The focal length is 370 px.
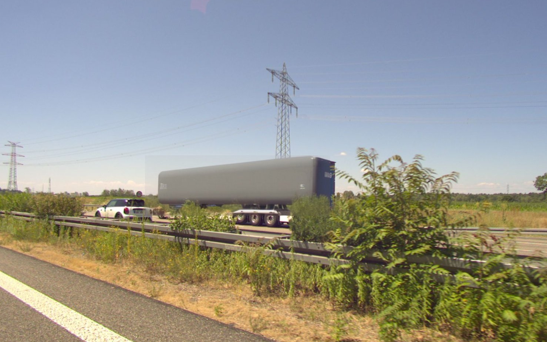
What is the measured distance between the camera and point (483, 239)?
160 inches

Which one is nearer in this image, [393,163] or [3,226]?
[393,163]

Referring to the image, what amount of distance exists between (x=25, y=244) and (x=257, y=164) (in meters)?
13.8

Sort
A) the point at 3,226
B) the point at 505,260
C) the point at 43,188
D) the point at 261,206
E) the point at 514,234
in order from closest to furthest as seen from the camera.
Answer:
the point at 514,234, the point at 505,260, the point at 3,226, the point at 43,188, the point at 261,206

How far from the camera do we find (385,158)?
4.65 m

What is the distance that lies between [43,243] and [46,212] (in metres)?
2.65

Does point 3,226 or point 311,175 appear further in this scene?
point 311,175

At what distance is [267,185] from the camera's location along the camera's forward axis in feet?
73.4

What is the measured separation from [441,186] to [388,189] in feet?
2.37

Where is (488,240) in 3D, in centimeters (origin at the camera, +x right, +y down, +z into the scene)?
(214, 67, 362)

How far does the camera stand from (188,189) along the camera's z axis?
28.5 m

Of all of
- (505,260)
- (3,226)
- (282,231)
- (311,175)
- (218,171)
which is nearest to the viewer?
(505,260)

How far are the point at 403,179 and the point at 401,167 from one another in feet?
1.54

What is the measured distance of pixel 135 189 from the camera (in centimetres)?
4554

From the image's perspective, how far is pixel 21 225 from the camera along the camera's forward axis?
42.7 feet

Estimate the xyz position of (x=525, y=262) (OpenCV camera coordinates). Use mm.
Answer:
(2455, 861, 3517)

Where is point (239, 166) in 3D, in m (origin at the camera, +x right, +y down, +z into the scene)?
(-2.20, -0.28, 24.15)

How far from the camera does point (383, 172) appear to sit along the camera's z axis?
4.92m

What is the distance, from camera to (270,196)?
22049 mm

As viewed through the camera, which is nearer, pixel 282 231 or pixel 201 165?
pixel 282 231

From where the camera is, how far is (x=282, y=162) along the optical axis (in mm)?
21711

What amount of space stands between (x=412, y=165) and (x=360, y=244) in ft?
27.9

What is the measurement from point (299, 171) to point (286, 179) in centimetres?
107
